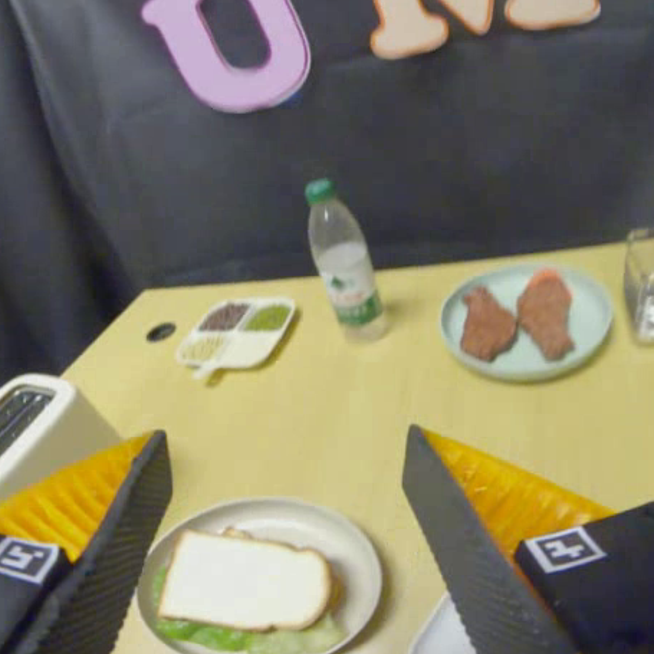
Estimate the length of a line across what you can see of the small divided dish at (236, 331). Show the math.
Real size ≈ 17.9 cm
Opposite edges: (176, 350), (294, 321)
Size in pixels = √((294 − 176)² + (350 − 321)²) = 122 px
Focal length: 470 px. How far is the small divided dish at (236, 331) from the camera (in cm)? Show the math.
Distance from the camera = focal length × real size / size in pixels = 470 × 17.9 / 122 = 69.0 cm
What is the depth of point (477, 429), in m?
0.401
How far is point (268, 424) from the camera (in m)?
0.491
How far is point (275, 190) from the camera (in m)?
0.797
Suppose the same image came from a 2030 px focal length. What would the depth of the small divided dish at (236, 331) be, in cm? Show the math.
Distance from the camera = focal length × real size / size in pixels = 2030 × 17.9 / 122 = 297.8 cm
